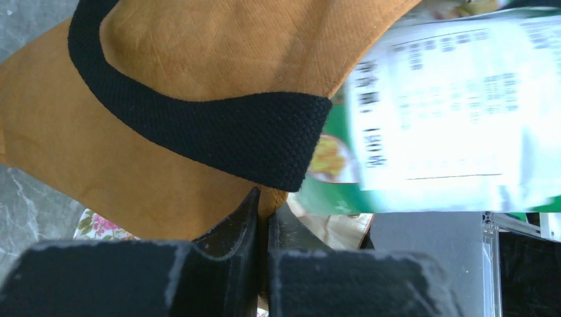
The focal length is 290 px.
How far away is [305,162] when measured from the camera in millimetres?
106

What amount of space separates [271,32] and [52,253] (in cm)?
11.3

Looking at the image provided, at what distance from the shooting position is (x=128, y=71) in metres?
0.143

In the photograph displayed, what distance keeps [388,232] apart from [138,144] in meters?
0.489

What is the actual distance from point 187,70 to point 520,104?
139mm

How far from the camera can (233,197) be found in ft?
0.494

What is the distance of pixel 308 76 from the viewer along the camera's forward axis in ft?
0.360

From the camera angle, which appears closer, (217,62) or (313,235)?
(313,235)

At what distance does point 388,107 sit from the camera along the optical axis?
0.401ft

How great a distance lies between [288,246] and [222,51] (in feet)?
0.306

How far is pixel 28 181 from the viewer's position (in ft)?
0.964

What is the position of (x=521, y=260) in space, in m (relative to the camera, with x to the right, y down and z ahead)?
(0.793, 0.329, 0.925)

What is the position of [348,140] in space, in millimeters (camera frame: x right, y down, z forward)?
(32, -9, 130)

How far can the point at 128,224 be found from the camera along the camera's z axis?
177mm

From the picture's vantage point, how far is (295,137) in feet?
0.346

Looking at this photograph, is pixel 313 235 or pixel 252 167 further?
pixel 252 167

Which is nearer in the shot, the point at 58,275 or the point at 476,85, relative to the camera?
the point at 58,275

